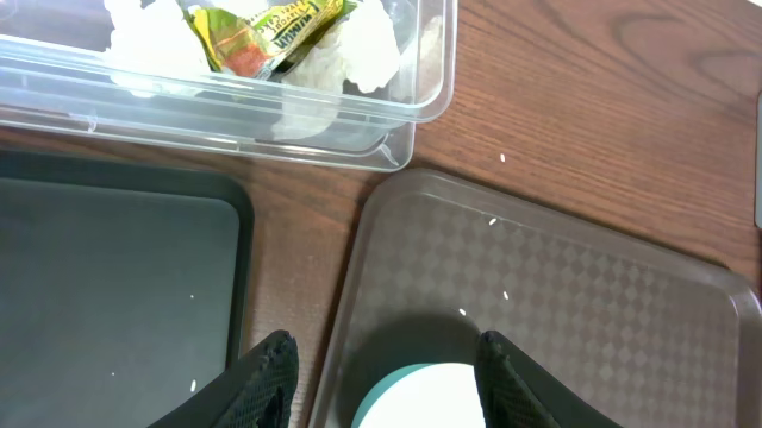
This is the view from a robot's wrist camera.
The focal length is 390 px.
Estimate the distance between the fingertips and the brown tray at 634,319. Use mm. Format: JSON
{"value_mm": 333}
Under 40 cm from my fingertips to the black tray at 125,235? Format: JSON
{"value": true}
